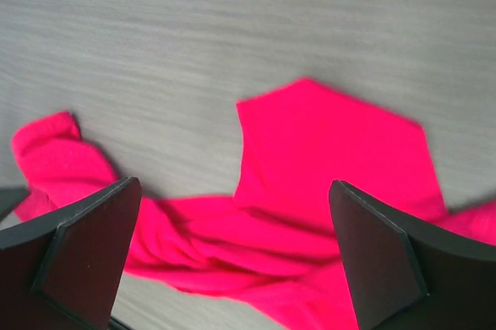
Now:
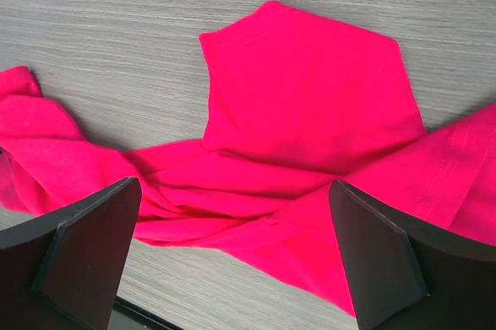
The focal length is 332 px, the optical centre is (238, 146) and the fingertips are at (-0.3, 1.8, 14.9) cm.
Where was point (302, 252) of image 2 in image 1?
[326, 315]
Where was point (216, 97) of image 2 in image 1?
[248, 158]
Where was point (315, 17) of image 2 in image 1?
[347, 97]
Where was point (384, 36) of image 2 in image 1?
[411, 120]
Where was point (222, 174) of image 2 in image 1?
[252, 232]
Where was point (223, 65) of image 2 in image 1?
[257, 130]
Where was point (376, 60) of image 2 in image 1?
[402, 141]
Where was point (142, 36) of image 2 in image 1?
[181, 94]
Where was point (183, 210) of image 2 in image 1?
[212, 262]
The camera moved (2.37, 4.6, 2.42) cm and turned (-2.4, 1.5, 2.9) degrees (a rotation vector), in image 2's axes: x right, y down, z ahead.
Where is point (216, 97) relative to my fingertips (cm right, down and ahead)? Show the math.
In image 1: (248, 158)
Lens distortion: small
Corrected for the turn = (248, 158) rotated by (2.4, -1.5, -2.9) degrees = (240, 144)
Parallax in y = 144 − 97 = 47 px
Pixels from centre = 144 − 146 = -2 px
Depth = (focal length × move down − pixels from centre × move ahead) / parallax = (332 × 4.6 − (-2) × 2.42) / 47 = (1527.2 − (-4.84)) / 47 = 1532.04 / 47 = 32.6 cm
Right of the camera = (x − centre x) × depth / focal length = (216 − 238) × 32.6 / 332 = -2.2 cm
Down from the camera = (y − centre y) × depth / focal length = (97 − 146) × 32.6 / 332 = -4.8 cm
Offset = (right, down, depth) − fingertips = (-2.2, -4.8, 32.6) − (-0.3, 1.8, 14.9) = (-1.9, -6.6, 17.7) cm
Between the fingers? no
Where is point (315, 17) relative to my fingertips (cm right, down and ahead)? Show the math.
In image 1: (347, 97)
Lens distortion: small
Corrected for the turn = (347, 97) rotated by (2.4, -1.5, -2.9) degrees = (335, 78)
Parallax in y = 78 − 17 = 61 px
Pixels from centre = 78 − 146 = -68 px
Depth = (focal length × move down − pixels from centre × move ahead) / parallax = (332 × 4.6 − (-68) × 2.42) / 61 = (1527.2 − (-164.56)) / 61 = 1691.76 / 61 = 27.7 cm
Right of the camera = (x − centre x) × depth / focal length = (315 − 238) × 27.7 / 332 = 6.4 cm
Down from the camera = (y − centre y) × depth / focal length = (17 − 146) × 27.7 / 332 = -10.8 cm
Offset = (right, down, depth) − fingertips = (6.4, -10.8, 27.7) − (-0.3, 1.8, 14.9) = (6.7, -12.6, 12.8) cm
Between the fingers? no
